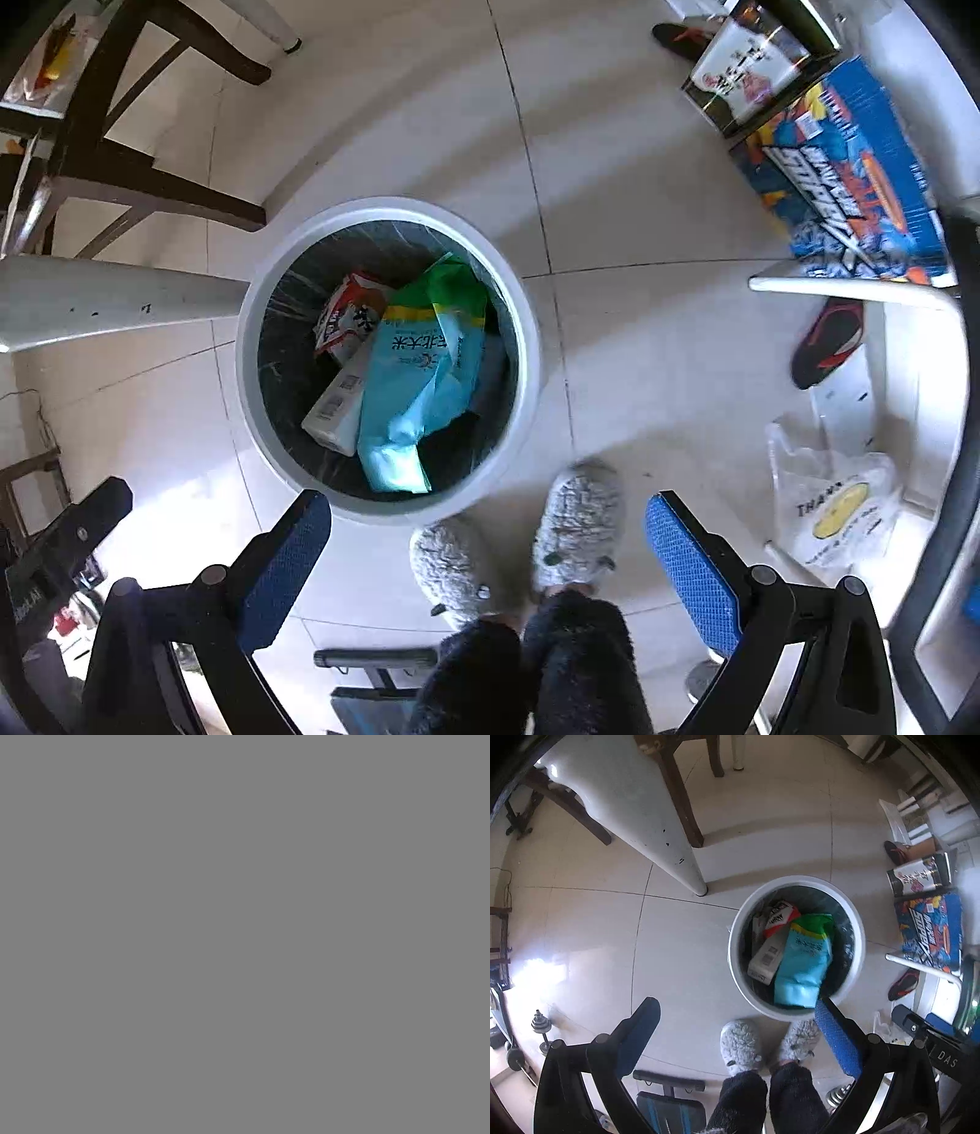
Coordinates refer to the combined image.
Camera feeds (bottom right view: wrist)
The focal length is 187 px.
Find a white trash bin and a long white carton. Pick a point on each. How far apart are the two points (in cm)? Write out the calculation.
White trash bin: pixel (735, 931), depth: about 31.3 cm
Long white carton: pixel (765, 957), depth: about 33.2 cm
Difference across the image: about 7.0 cm
Depth difference = 33.2 - 31.3 = 1.9 cm
Total distance = sqrt(difference across the image^2 + depth difference^2) = sqrt(7.0^2 + 1.9^2) = 7.3 cm
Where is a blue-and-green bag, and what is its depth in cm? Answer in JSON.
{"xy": [802, 962], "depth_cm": 31.7}
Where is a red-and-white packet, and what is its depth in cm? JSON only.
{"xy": [779, 917], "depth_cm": 33.8}
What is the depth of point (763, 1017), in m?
0.57
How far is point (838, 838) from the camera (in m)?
0.53
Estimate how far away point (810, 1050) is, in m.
0.50
